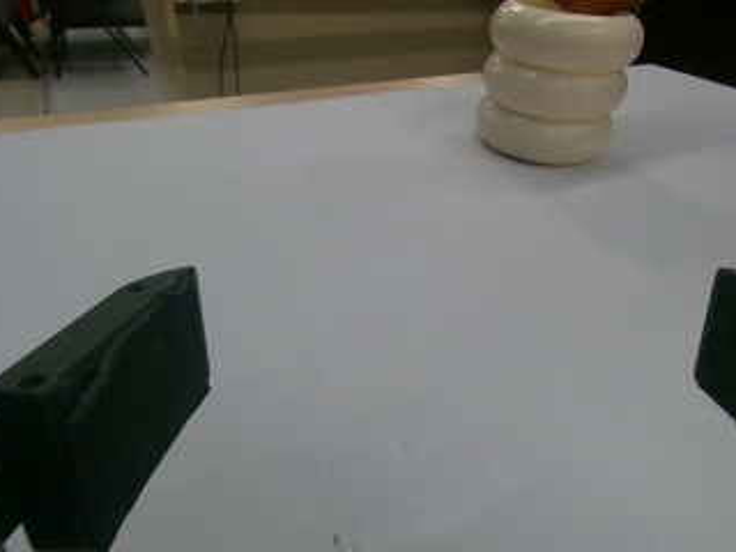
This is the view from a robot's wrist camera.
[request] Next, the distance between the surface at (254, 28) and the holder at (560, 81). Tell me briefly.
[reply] Best guess: 138.7 cm.
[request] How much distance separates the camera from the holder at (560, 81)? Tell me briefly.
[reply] Close to 32.4 cm.
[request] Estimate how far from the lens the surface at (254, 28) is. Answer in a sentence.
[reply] It's about 148.7 cm away.
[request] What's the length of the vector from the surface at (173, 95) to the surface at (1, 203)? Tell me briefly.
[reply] approx 152.1 cm
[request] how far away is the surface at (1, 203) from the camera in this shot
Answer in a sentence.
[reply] It's roughly 29.2 cm from the lens.
